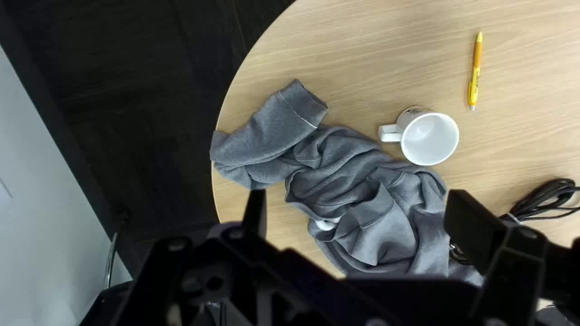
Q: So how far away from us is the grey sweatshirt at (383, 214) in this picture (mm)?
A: 619
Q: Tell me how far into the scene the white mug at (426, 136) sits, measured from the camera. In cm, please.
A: 61.5
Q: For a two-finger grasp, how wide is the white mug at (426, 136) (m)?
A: 0.113
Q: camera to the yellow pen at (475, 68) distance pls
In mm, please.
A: 590
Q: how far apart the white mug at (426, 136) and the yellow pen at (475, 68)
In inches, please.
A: 5.7
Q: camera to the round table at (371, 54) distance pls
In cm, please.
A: 59.3
